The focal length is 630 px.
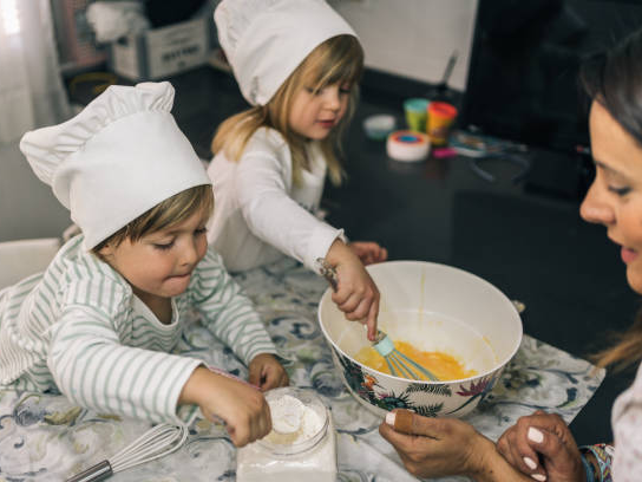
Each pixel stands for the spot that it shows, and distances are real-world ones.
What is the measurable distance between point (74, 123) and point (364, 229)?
2.39 feet

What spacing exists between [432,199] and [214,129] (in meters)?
0.62

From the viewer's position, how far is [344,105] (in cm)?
109

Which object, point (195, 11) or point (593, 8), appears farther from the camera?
point (195, 11)

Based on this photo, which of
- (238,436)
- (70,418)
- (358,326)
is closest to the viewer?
(238,436)

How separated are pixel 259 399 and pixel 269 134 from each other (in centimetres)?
56

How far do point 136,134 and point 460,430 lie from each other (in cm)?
50

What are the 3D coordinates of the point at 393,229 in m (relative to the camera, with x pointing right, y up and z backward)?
(0.15, 0.02, -1.31)

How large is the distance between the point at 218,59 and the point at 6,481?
61.2 inches

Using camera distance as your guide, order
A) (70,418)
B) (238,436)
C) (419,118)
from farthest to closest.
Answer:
1. (419,118)
2. (70,418)
3. (238,436)

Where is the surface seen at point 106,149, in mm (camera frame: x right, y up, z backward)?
(-241, 103, -702)

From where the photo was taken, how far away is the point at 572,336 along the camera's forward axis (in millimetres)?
1018

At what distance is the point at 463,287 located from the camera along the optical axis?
93 cm

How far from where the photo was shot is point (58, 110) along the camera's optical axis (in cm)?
177

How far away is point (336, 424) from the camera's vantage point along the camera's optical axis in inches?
30.1

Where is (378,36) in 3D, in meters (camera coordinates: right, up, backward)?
(0.17, 0.61, -1.88)

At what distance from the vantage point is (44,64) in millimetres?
1701

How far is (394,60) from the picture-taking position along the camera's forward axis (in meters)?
1.88

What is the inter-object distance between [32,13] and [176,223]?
118 cm

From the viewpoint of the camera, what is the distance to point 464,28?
170cm

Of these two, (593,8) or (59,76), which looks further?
(59,76)

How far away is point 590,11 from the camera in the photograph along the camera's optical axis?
4.17 feet

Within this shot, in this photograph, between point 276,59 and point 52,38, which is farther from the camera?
point 52,38
